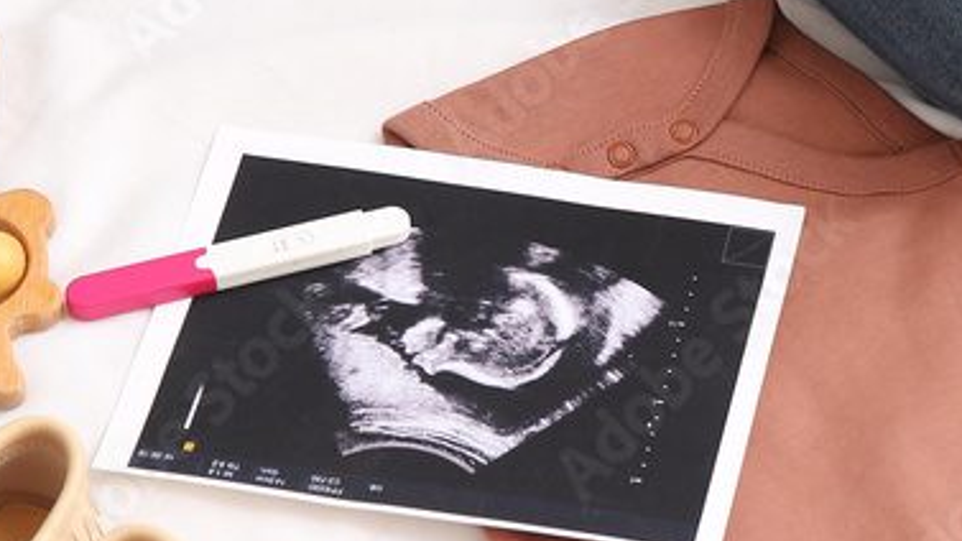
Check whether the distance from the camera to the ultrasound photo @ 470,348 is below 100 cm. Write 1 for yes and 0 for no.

1

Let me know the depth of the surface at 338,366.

72.9 cm

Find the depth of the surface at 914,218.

76.7 cm

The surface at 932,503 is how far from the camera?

70.3 cm

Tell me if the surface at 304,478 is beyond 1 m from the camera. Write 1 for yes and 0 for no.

0

